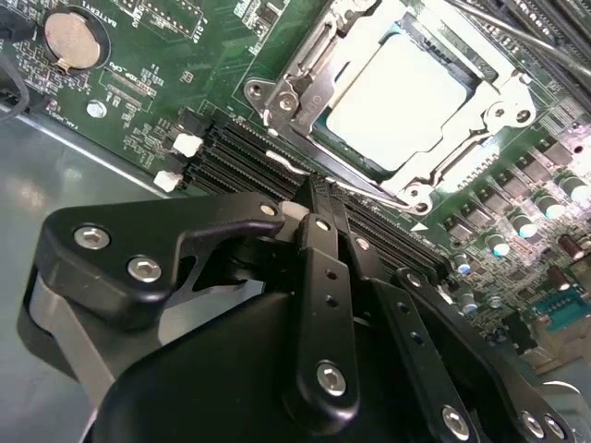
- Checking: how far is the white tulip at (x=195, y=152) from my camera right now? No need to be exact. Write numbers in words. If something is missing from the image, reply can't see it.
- can't see it
